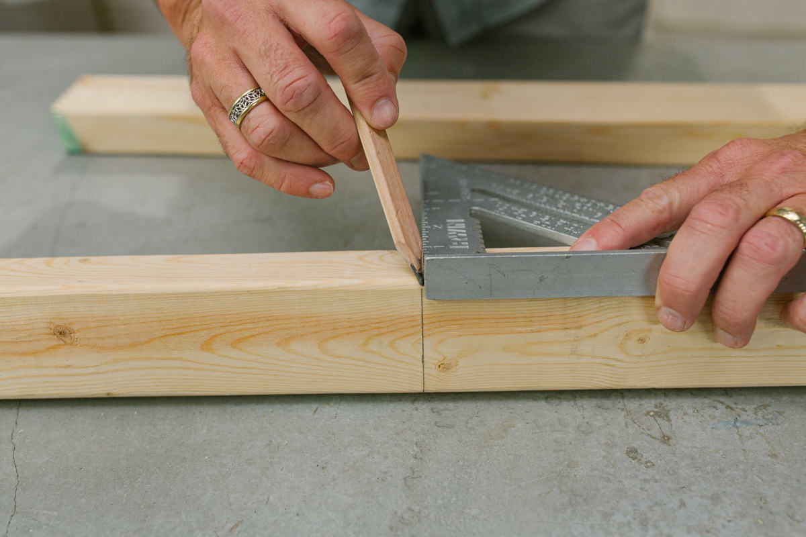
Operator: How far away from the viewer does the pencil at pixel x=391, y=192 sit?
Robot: 0.440 m
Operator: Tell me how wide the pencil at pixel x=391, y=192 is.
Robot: 0.014 m
